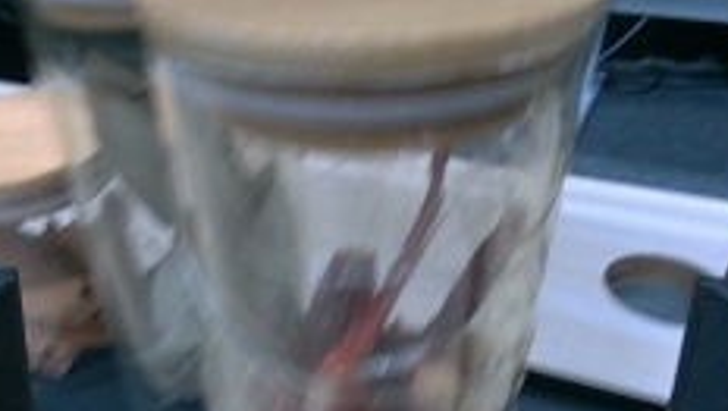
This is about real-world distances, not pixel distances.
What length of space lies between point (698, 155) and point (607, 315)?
5.104ft

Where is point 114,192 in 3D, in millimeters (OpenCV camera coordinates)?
(-65, -3, 171)

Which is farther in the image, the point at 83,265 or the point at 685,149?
the point at 685,149

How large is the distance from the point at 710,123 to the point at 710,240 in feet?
5.42

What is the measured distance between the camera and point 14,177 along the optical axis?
186 mm

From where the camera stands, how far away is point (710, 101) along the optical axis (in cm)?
193.9

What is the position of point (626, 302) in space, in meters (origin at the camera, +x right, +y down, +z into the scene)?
(0.111, 0.042, 0.303)

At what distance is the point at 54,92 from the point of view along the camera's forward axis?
0.16 m

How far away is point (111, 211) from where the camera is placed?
0.17 metres

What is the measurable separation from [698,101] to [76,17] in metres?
2.04

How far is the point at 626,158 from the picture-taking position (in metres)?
1.68

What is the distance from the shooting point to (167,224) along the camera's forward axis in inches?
6.87

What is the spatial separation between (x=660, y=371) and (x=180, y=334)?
18.2 cm

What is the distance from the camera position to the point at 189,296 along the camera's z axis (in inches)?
7.40

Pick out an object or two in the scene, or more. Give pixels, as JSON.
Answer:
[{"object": "wooden-lidded glass jar", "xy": [374, 261]}]

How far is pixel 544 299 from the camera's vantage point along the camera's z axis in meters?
0.30
